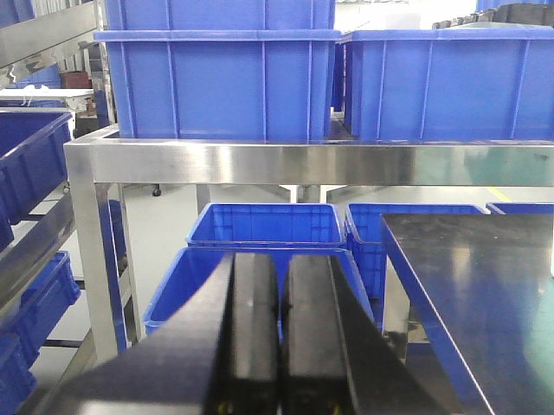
| the blue floor crates @ (263, 226) ↔ the point at (16, 268) distance | 69.8 centimeters |
| the stainless steel shelf @ (260, 163) depth | 60.3 centimeters |
| the dark blue plastic crates @ (216, 78) vs the blue floor crates @ (263, 226) nearer camera | the dark blue plastic crates |
| distance camera to the point at (393, 156) | 59.1 centimeters |
| the dark polished steel bench @ (467, 286) camera range | 43.7 centimeters |
| sensor-to-point at (467, 41) distance | 60.8 centimeters |
| range to the point at (222, 225) | 137.8 centimeters |
| true distance the dark polished steel bench @ (467, 286) to the stainless steel shelf @ (260, 163) | 30.0 centimeters |
